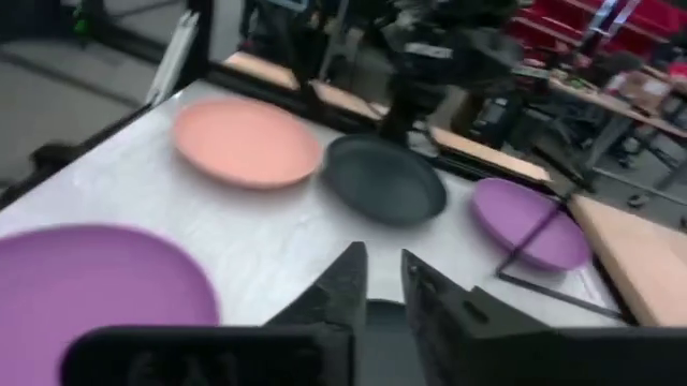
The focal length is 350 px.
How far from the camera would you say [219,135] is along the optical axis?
1.511 ft

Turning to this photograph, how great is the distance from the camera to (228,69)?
0.611 meters

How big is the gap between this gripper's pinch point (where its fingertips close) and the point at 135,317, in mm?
243

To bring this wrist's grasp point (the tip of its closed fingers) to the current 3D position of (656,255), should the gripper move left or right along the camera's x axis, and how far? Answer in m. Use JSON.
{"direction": "right", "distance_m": 0.274}

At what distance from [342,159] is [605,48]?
3.855 meters

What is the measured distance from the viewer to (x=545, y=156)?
292.2 centimetres

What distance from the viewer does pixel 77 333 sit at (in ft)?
0.797

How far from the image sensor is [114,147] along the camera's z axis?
0.393m

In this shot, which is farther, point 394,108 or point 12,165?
point 12,165

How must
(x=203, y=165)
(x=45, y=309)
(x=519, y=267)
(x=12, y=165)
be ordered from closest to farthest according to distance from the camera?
(x=45, y=309), (x=203, y=165), (x=519, y=267), (x=12, y=165)

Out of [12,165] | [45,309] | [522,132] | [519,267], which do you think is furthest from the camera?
[522,132]

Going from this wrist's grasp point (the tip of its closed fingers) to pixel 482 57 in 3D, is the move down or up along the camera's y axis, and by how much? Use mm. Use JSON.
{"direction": "up", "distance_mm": 166}

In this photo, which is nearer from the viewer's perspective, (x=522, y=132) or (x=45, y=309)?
(x=45, y=309)

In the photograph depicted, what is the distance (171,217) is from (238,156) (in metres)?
0.128

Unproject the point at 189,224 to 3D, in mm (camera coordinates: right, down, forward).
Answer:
(-158, 31, 351)

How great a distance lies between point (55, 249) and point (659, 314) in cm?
45.9

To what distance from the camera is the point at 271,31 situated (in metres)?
0.518

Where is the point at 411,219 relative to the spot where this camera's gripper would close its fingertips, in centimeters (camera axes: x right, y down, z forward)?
(7.4, 1.4, 34.0)

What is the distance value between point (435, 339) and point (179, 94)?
21.63 inches

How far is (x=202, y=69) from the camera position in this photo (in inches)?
22.30

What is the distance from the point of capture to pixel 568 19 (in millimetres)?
3106

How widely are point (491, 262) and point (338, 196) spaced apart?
21.9 centimetres

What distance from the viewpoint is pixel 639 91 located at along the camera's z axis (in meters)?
2.579

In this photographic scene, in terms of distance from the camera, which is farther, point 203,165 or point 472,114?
point 472,114

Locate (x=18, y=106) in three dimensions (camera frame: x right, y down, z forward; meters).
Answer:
(-1.445, -0.386, 1.526)

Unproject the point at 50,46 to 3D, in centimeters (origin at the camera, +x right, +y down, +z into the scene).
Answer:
(-166.0, -82.9, 194.2)

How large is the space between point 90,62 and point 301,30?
1354 millimetres
